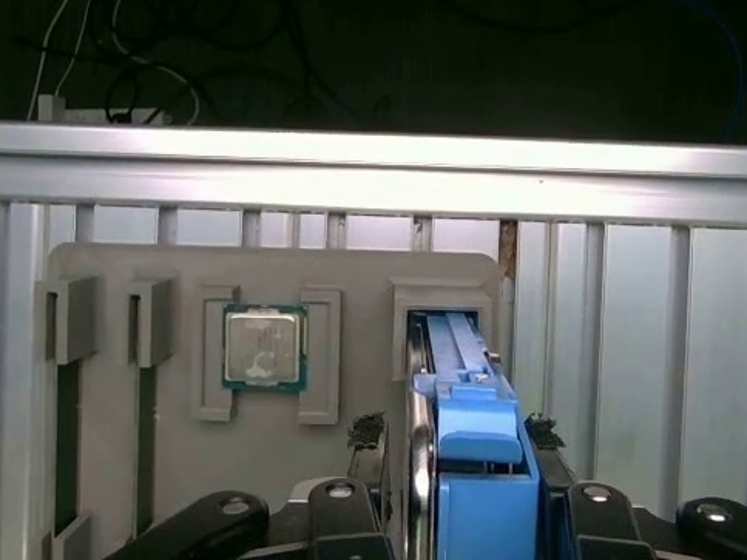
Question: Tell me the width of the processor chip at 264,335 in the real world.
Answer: 34 millimetres

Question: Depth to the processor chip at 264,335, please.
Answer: 264 millimetres

